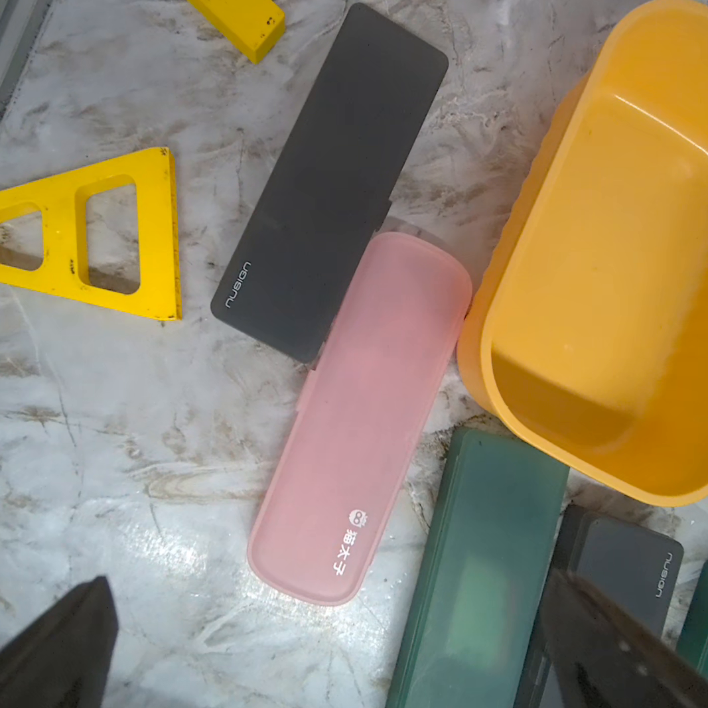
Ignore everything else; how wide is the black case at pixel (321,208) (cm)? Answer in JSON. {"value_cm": 7.0}
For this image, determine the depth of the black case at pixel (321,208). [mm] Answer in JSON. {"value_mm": 262}
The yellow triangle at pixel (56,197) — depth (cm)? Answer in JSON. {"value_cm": 25.5}
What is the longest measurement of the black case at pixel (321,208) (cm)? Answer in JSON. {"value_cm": 19.5}
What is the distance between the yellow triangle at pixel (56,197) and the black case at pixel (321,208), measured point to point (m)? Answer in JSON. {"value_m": 0.152}
